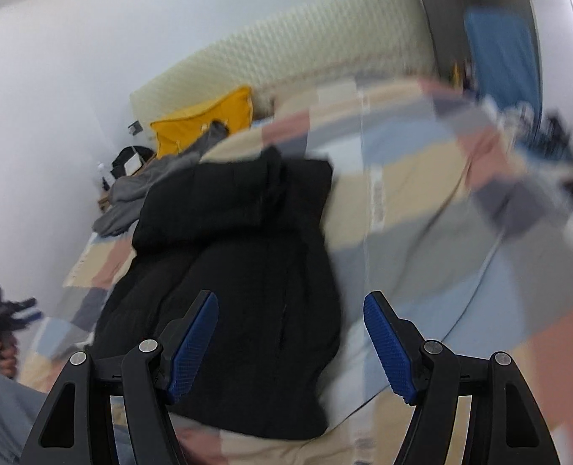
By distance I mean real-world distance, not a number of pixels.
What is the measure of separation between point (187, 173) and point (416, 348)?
0.562 metres

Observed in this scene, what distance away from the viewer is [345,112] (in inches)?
32.89

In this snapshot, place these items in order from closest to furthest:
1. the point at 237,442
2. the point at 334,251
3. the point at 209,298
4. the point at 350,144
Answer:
the point at 209,298 → the point at 237,442 → the point at 334,251 → the point at 350,144

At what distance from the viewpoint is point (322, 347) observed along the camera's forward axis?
0.964ft

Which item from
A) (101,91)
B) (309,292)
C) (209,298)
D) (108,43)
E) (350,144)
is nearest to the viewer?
(209,298)

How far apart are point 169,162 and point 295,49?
83.2cm

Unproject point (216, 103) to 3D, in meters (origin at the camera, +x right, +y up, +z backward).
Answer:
(-0.357, 0.662, -1.181)

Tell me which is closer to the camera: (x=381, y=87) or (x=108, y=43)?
(x=381, y=87)

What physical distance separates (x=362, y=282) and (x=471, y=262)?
176 millimetres

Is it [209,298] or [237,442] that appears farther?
[237,442]

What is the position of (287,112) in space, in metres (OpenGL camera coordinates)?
(0.006, 0.503, -1.003)

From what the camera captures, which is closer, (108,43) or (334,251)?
(334,251)

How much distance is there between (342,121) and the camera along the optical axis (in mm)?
799

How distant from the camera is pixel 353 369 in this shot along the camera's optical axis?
0.281m

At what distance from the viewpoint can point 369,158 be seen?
0.620 metres

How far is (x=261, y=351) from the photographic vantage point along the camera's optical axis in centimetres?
30.5

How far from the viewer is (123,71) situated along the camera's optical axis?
1229mm

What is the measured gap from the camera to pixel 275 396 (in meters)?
0.248

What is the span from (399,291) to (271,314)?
7.15 inches

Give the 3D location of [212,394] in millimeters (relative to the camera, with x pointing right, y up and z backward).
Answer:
(-89, -198, -263)

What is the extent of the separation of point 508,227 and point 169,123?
60.38 inches

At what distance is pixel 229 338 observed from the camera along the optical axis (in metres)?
0.325

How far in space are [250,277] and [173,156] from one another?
996 millimetres
